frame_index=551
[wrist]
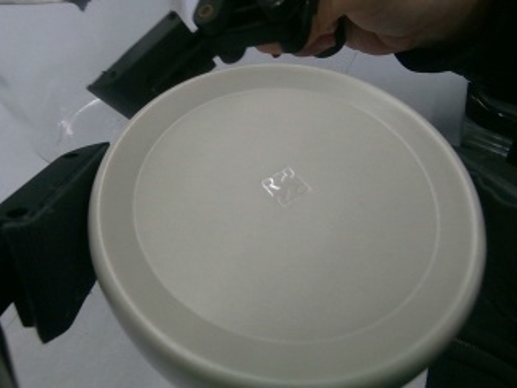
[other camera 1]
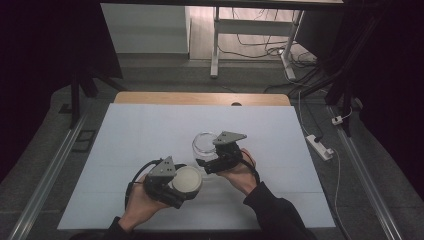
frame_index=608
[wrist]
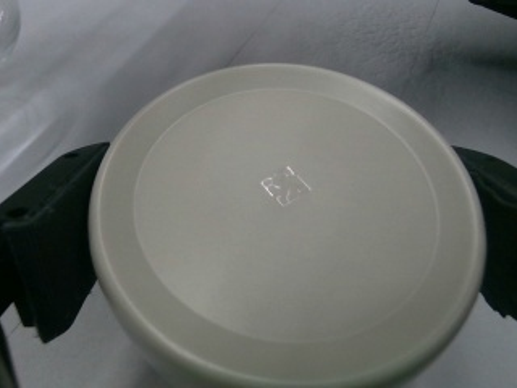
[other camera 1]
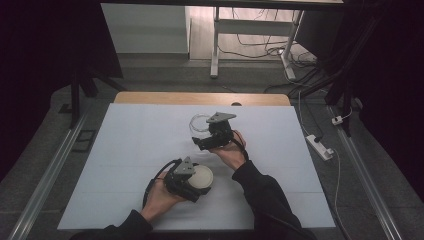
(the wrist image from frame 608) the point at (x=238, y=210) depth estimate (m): 0.075
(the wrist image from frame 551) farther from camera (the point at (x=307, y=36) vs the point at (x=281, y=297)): point at (x=307, y=36)
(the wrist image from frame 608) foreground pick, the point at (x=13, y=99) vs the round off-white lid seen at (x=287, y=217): round off-white lid seen at (x=287, y=217)
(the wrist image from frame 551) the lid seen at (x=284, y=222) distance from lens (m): 0.074
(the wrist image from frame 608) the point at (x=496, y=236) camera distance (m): 0.075
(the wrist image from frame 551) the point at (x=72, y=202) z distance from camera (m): 0.072
